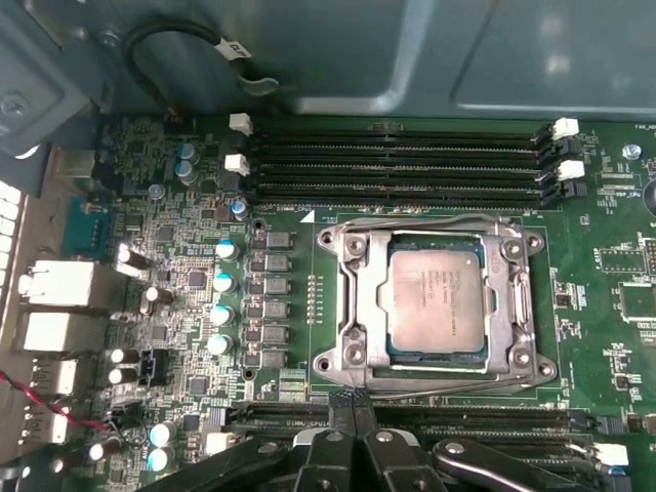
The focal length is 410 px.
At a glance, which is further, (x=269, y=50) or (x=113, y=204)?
(x=113, y=204)

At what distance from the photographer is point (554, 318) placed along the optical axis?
0.177 metres

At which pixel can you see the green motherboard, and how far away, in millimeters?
(595, 309), 178 millimeters

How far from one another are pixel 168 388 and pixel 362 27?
16.6 cm

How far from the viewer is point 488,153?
0.192m

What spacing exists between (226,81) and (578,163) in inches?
6.23

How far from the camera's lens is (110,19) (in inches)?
5.64

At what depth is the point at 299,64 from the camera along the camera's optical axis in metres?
0.173

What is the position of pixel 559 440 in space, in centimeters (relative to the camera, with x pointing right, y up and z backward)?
(9.4, -7.6, -16.1)

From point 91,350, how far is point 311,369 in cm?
9.2

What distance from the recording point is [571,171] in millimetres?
173

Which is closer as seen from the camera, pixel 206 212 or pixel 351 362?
pixel 351 362

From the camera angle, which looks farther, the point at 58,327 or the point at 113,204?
the point at 113,204

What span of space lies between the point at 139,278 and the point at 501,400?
6.53 inches

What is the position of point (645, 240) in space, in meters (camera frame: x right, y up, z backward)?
(0.147, 0.005, -0.185)

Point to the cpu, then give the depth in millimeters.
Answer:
(436, 298), 172 millimeters

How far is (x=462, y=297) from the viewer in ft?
0.564

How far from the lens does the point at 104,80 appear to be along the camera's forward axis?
158 mm

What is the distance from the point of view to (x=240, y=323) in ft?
0.586
